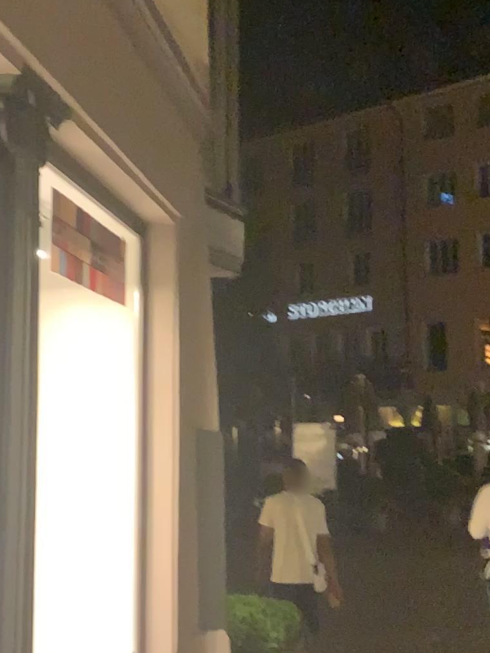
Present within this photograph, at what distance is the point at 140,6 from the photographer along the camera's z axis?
13.3 feet

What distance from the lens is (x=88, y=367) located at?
4844 millimetres

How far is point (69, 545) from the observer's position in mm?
4770

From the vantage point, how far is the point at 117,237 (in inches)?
181

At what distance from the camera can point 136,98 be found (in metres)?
4.08

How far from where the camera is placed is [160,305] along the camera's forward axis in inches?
194

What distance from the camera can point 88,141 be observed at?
3527mm

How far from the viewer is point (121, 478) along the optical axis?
475 centimetres

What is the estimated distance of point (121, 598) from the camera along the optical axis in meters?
4.67
